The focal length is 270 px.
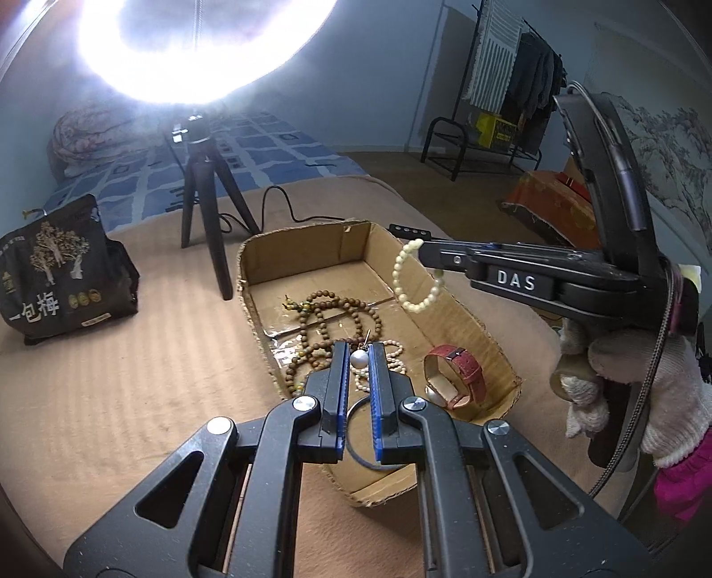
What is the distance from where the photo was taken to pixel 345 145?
1.702 metres

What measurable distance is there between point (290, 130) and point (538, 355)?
3.456 feet

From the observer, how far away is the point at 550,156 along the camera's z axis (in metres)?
2.224

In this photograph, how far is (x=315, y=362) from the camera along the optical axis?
23.9cm

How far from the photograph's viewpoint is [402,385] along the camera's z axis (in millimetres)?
91

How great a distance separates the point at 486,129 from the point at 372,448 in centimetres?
216.0

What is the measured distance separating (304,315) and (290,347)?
36 mm

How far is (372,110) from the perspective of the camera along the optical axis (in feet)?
5.252

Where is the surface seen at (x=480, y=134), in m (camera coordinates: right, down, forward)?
(0.927, -1.101, 1.695)

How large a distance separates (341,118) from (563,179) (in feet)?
4.938

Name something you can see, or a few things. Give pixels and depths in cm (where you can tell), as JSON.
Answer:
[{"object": "cream bead bracelet", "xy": [416, 278]}, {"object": "pearl pendant", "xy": [358, 358], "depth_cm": 14.4}, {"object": "cardboard box", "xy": [307, 242], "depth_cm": 30.8}]

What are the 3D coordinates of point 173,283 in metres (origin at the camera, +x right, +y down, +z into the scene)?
(-0.228, 0.003, 0.287)

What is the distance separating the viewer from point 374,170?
1537mm

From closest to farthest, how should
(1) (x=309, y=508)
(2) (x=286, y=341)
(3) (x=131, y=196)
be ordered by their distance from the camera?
(1) (x=309, y=508)
(2) (x=286, y=341)
(3) (x=131, y=196)

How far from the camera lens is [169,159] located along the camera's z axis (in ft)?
1.986

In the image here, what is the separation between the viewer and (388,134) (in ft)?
5.886

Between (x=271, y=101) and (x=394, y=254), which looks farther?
(x=271, y=101)
